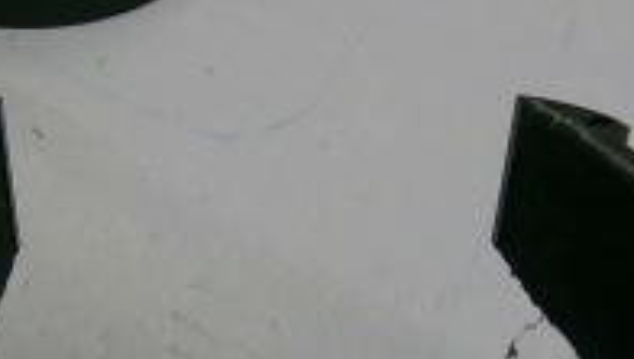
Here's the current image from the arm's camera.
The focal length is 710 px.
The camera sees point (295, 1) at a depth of 30 cm.
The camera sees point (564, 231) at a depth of 10 cm.
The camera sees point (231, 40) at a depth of 27 cm.
